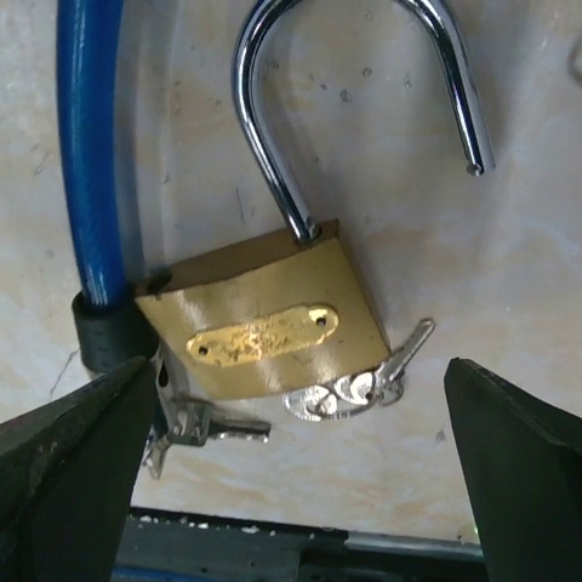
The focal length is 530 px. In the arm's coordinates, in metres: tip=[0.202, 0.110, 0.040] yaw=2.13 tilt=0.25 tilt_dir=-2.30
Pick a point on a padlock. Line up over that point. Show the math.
Padlock: pixel (258, 312)
Going straight down, the gripper lands at: (307, 341)
Offset right in the picture ≈ -0.014 m
Offset up in the picture ≈ 0.010 m
Picture right, in the arm's axes = (cos(yaw), sin(yaw)) = (cos(2.13), sin(2.13)) = (-0.531, 0.848)
Picture up, in the arm's axes = (-sin(yaw), cos(yaw)) = (-0.848, -0.531)
Move = offset right · picture right + offset up · picture up = -0.014 · (-0.531, 0.848) + 0.010 · (-0.848, -0.531) = (-0.001, -0.017) m
Goal = tip + move = (0.202, 0.110) + (-0.001, -0.017) = (0.201, 0.093) m
Distance to move = √((-0.001)² + (-0.017)²) = 0.017 m
Lined up already (within 0.02 m)? 0.017 < 0.02, so yes
